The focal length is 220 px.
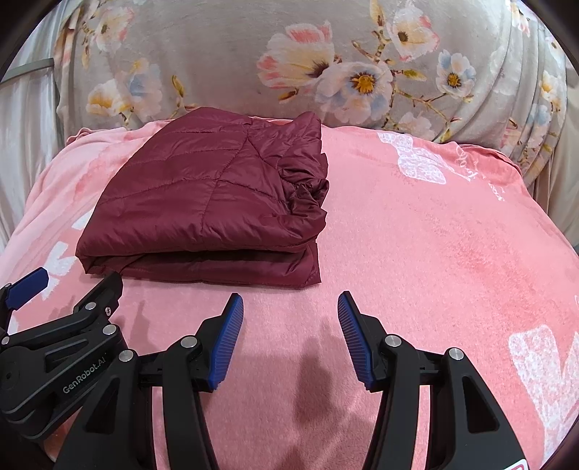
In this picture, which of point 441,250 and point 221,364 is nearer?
point 221,364

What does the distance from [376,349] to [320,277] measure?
11.4 centimetres

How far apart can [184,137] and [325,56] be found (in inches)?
15.43

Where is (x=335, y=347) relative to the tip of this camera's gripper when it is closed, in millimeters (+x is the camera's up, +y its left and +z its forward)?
(-34, -29, 10)

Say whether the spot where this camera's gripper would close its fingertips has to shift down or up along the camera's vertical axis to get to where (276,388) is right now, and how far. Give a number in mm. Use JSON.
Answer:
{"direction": "down", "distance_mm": 53}

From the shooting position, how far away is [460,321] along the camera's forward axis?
143 mm

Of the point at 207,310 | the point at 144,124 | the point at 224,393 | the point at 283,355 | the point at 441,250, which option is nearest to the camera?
the point at 224,393

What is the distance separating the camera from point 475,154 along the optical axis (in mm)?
488

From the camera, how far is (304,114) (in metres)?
0.252

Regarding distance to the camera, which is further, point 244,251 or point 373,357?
point 244,251

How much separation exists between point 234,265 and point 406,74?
2.064 feet

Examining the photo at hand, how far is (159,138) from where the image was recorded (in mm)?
228

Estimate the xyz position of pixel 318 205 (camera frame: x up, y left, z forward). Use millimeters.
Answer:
(27, -20, 160)

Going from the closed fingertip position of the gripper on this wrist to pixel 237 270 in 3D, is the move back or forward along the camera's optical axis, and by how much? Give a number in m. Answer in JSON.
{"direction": "forward", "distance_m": 0.035}

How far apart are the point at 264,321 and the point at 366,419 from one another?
0.323ft

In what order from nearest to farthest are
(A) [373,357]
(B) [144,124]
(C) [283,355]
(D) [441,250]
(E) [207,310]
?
(A) [373,357]
(C) [283,355]
(E) [207,310]
(D) [441,250]
(B) [144,124]

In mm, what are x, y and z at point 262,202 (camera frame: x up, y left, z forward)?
(31, 21, 166)

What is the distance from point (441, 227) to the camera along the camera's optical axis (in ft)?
0.804

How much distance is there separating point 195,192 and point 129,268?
0.096 meters

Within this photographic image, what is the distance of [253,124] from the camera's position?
26.7 cm

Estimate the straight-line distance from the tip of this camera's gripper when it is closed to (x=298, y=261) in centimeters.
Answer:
4.7

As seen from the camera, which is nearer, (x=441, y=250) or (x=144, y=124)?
(x=441, y=250)

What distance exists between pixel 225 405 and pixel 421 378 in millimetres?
110

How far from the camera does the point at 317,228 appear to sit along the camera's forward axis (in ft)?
0.504

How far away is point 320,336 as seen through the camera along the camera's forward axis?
0.477 feet

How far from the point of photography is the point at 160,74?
0.381 meters

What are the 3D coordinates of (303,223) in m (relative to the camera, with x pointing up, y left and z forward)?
(0.013, -0.008, 0.151)
